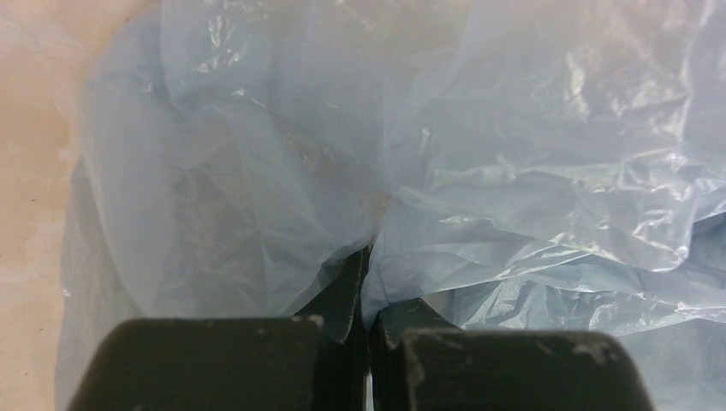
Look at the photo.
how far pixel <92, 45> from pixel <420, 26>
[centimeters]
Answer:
Roughly 8.0 centimeters
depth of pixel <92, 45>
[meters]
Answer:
Roughly 0.076 meters
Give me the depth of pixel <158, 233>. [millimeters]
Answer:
Roughly 98 millimeters
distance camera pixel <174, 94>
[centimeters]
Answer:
Roughly 9.1 centimeters
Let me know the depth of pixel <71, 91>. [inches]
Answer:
Roughly 3.0 inches
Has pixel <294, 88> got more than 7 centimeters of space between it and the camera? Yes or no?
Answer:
Yes
